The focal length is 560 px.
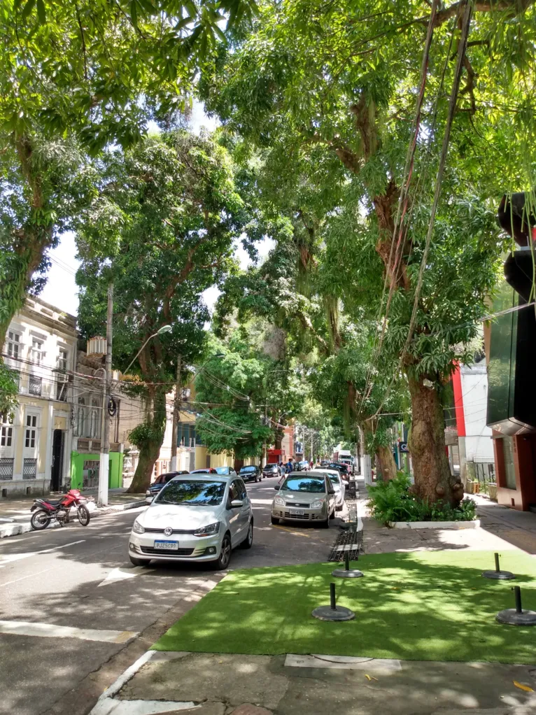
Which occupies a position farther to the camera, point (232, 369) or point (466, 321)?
point (232, 369)

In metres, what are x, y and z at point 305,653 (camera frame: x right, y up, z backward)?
(0.34, -2.67, -5.01)

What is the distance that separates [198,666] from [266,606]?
205 centimetres

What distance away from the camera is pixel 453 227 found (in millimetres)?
11969

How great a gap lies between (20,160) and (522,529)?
15.3 m

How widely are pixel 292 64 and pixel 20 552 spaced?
1093 centimetres

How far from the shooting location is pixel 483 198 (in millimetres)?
9773

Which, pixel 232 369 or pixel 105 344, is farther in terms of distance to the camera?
pixel 232 369

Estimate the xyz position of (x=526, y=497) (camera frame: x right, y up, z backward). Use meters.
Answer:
(8.68, -4.68, -18.62)

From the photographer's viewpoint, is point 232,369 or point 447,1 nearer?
point 447,1

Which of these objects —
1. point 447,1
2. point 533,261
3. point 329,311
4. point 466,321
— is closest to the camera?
point 533,261

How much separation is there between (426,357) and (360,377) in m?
10.6

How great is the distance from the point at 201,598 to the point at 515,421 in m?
11.0

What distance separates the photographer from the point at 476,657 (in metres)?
4.83

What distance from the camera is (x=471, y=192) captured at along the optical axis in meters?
11.3

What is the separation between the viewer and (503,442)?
21844mm

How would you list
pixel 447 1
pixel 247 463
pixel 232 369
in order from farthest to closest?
1. pixel 247 463
2. pixel 232 369
3. pixel 447 1

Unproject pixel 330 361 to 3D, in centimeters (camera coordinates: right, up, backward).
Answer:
(269, -17, -2383)

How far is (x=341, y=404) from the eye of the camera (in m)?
25.3

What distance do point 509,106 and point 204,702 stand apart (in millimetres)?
5532

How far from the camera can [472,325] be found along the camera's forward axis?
467 inches

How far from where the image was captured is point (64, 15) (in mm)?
6137

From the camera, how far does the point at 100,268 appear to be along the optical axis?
80.7ft
